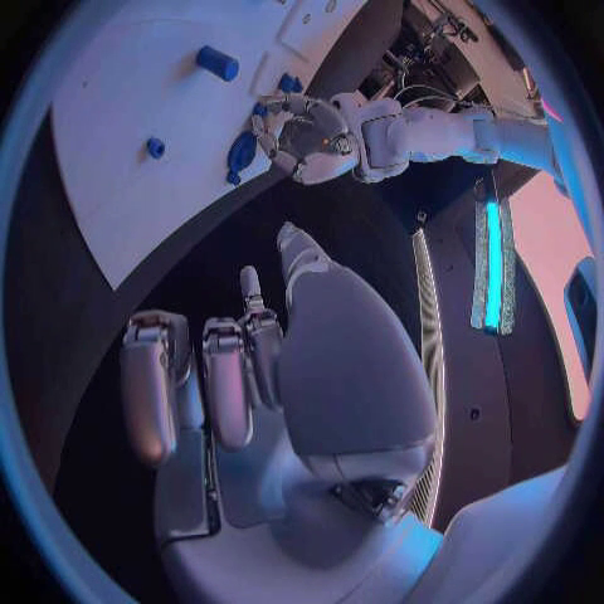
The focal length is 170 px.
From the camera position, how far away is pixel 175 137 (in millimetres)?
117

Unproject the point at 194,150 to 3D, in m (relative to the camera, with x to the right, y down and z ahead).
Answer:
(-0.127, -0.147, 0.153)

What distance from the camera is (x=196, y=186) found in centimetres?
20.2

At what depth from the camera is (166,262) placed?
25.5 cm

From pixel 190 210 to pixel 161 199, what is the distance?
7.1 centimetres

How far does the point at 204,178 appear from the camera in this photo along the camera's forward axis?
0.21 meters

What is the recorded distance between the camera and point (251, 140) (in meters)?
0.23

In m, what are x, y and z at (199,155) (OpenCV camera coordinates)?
(-0.128, -0.150, 0.166)

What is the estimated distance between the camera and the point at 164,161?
123mm

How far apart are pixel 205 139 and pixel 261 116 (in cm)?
9.7

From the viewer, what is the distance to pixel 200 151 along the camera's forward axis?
0.16m

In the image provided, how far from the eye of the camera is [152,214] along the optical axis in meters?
0.15

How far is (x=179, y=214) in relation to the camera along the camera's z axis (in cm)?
20.3

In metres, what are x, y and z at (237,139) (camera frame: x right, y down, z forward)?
(-0.096, -0.202, 0.208)
